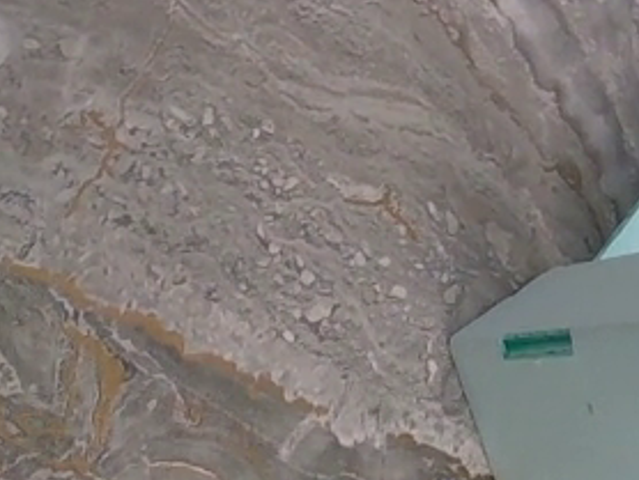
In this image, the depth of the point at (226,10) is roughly 19.1 centimeters.
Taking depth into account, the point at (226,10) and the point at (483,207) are 7.8 centimeters apart.
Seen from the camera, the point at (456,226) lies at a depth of 21.7 centimeters.
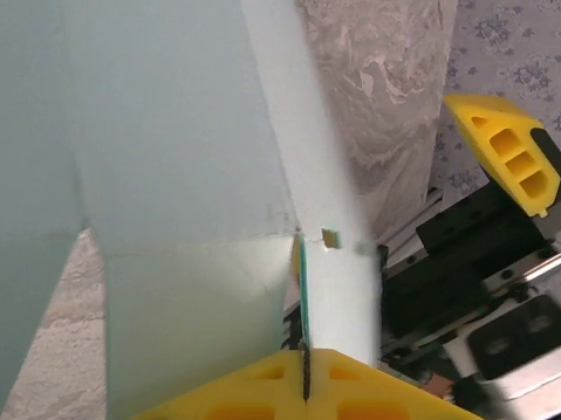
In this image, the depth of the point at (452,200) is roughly 73.3 centimeters.
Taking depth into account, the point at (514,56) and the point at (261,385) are 66.5 centimeters apart.
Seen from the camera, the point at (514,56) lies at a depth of 60.6 centimeters.
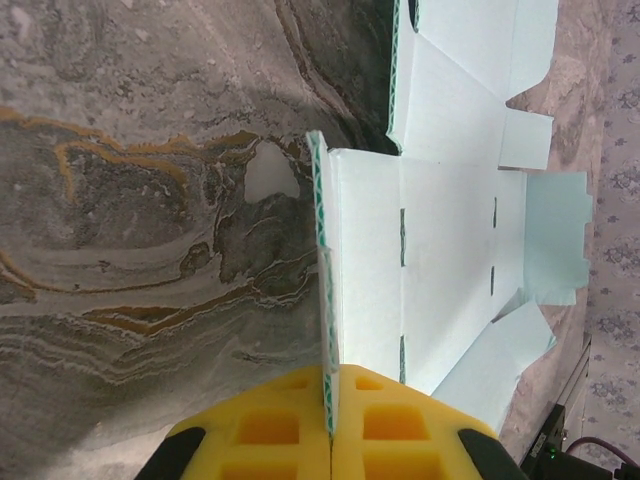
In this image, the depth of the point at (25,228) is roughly 7.5 centimeters.
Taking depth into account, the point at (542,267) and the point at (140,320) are 28.9 centimeters apart.
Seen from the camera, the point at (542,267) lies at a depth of 29.4 centimeters.
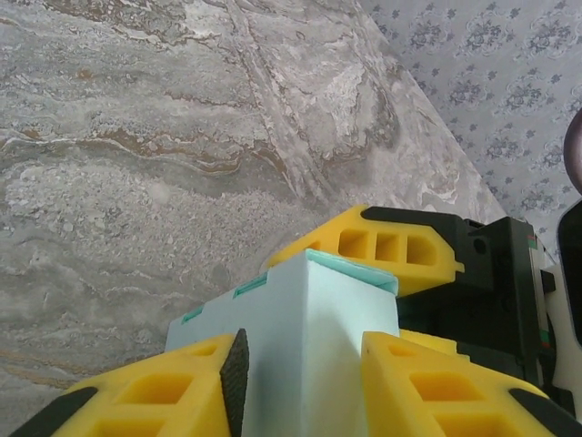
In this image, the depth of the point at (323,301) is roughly 9.4 centimeters.
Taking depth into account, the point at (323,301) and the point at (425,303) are 7.5 centimeters apart.
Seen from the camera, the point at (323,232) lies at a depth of 12.8 centimeters.
